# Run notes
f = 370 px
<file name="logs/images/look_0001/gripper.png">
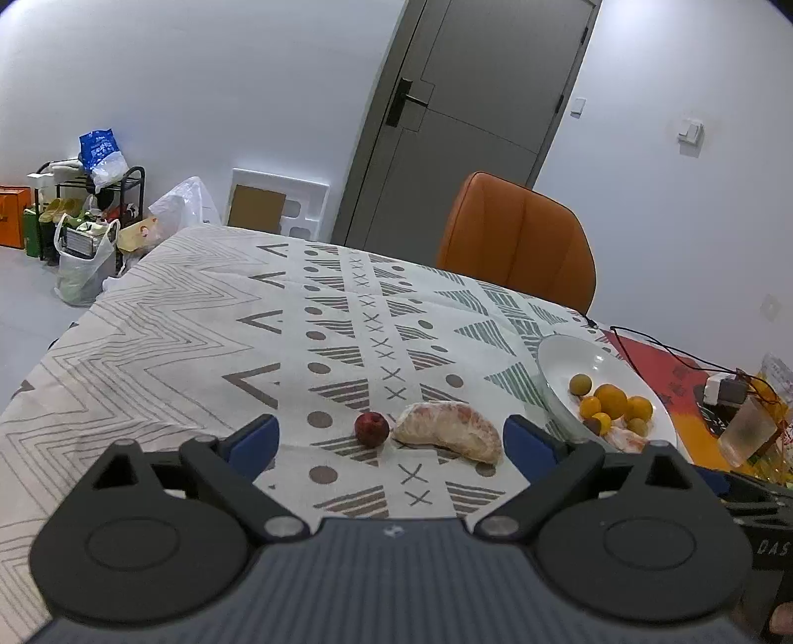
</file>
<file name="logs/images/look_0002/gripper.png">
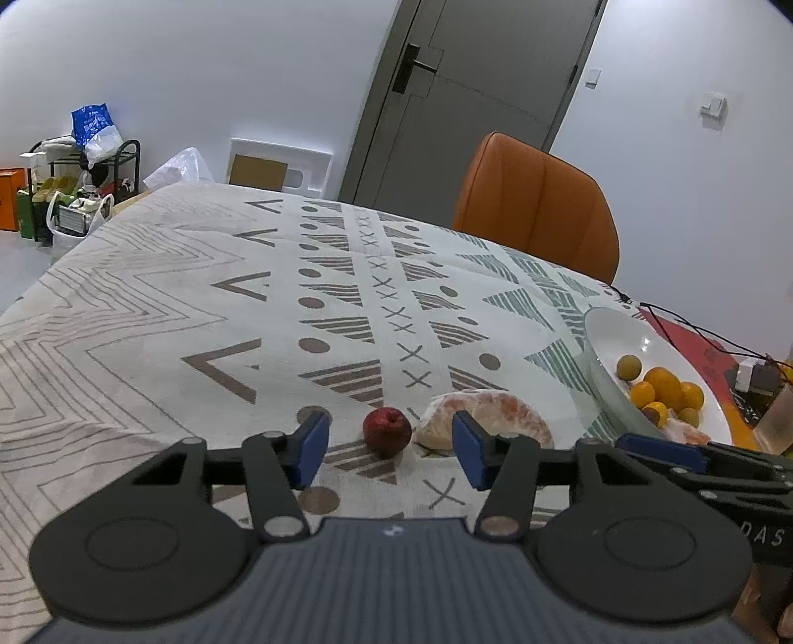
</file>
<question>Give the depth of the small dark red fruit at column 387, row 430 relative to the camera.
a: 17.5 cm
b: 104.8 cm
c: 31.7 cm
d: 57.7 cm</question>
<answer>a</answer>
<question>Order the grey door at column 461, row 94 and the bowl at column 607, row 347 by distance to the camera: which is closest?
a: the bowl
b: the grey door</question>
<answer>a</answer>
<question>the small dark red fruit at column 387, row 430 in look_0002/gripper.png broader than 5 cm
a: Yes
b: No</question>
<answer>b</answer>
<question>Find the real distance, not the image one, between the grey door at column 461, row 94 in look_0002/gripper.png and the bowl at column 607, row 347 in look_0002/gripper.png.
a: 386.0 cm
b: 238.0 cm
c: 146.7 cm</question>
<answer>c</answer>
